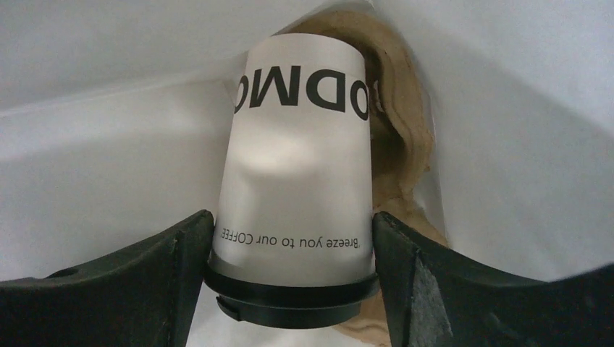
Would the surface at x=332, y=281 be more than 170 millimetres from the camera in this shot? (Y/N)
N
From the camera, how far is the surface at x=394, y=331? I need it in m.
About 0.103 metres from the camera.
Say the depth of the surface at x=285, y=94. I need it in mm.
About 124 millimetres.
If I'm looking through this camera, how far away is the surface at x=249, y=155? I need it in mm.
123 millimetres.
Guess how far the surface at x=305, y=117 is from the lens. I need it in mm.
I'd say 121 millimetres.
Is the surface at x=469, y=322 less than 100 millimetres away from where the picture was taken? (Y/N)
Y
